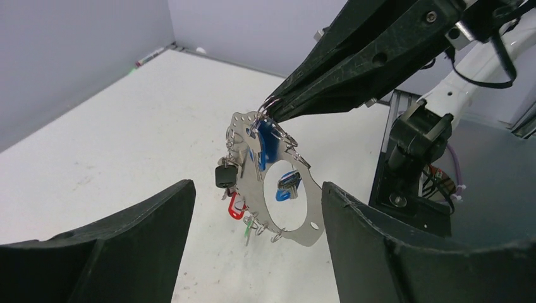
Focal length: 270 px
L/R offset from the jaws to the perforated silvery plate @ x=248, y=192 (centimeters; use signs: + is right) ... -1.0
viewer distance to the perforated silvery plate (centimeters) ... 23.4
